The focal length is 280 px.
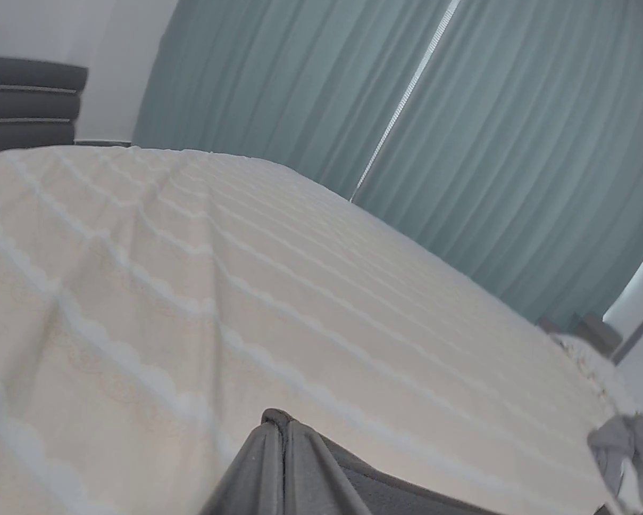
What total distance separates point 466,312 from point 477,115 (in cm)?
113.9

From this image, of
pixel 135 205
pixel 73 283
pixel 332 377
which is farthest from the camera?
pixel 135 205

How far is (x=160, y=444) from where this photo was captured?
106 millimetres

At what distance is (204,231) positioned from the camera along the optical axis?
1.009 ft

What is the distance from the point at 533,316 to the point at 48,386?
196.2cm

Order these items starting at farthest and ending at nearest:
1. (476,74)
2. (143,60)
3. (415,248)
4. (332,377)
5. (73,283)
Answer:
(143,60) → (476,74) → (415,248) → (332,377) → (73,283)

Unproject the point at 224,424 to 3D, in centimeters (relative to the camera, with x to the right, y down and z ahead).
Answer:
(-5.5, 9.7, 13.7)

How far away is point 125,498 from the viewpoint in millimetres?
75

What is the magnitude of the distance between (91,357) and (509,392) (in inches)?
20.54

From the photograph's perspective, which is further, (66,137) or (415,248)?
(66,137)

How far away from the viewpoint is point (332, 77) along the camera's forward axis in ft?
4.46

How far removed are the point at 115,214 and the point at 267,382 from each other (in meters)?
0.25

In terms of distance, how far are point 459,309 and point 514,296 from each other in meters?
1.14

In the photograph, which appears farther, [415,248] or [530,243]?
[530,243]

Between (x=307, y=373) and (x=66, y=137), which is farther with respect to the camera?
(x=66, y=137)

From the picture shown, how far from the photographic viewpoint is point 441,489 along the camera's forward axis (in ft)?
0.54

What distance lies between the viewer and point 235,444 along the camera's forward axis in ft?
0.42

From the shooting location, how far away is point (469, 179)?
4.347 ft

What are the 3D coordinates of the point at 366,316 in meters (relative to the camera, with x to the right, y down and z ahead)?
(0.056, 0.072, 0.338)

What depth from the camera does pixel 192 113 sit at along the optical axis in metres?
1.64

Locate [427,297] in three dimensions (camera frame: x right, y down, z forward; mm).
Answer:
(212, 77, 537)

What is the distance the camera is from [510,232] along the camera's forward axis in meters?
1.33

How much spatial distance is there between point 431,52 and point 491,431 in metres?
1.60
